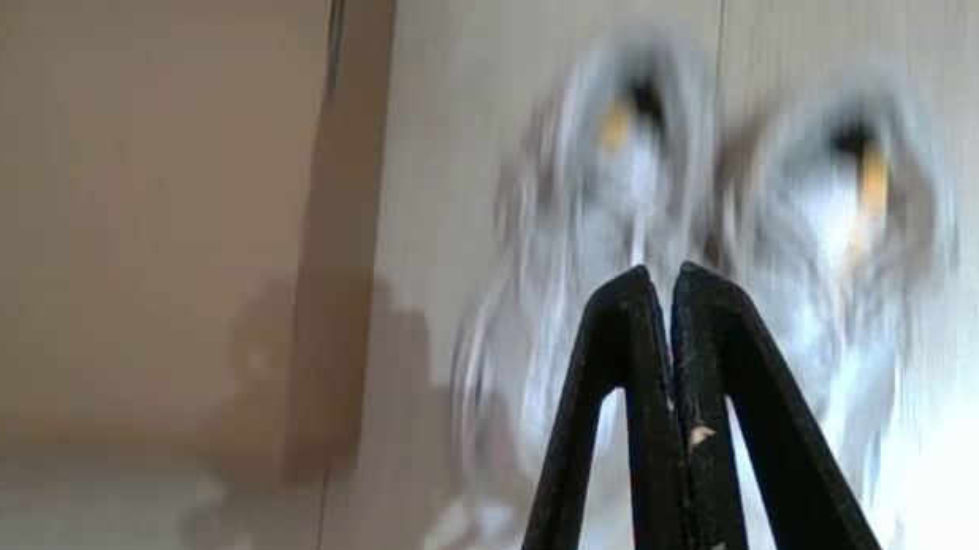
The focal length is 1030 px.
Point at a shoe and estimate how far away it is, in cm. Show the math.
Position in the image: (615, 160)
Edges: (459, 459), (693, 43)
Size in the image = sqrt((693 - 459)^2 + (459 - 43)^2) = 477 px
Actual size: about 24.5 cm
Distance from the camera = focal length * actual size / size in the image = 1030 * 24.5 / 477 = 52.9 cm
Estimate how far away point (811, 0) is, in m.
0.600
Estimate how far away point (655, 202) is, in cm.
49.2
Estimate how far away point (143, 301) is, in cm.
59.9
